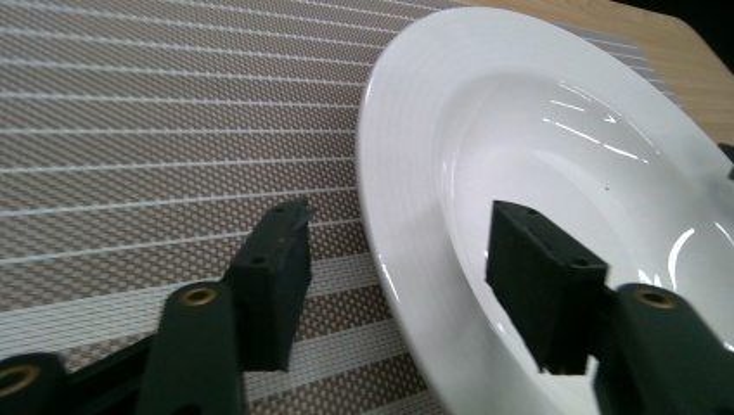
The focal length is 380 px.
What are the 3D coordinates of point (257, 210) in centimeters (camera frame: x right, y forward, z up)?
(-3.5, 11.8, -0.1)

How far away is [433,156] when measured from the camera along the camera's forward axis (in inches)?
4.10

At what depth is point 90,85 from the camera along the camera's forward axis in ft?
0.380

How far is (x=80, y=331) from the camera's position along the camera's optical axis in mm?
87

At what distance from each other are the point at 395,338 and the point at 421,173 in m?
0.053

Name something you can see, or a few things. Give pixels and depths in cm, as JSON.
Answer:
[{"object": "plate", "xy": [554, 130], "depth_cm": 17.6}, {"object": "placemat", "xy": [130, 130], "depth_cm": 11.4}]

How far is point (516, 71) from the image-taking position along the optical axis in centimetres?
15.7

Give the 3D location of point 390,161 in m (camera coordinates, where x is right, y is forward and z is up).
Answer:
(0.006, 0.092, 0.011)

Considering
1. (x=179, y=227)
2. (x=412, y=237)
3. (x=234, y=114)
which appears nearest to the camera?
(x=412, y=237)

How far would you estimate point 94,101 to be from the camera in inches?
4.48

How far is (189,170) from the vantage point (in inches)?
4.56

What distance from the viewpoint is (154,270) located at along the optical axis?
0.099m

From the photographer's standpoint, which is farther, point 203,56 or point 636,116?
point 636,116

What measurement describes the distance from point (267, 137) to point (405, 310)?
3.36 inches

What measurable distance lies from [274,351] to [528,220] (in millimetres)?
58

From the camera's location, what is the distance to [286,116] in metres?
0.140

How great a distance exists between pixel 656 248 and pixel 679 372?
0.531ft

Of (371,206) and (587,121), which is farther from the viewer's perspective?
(587,121)
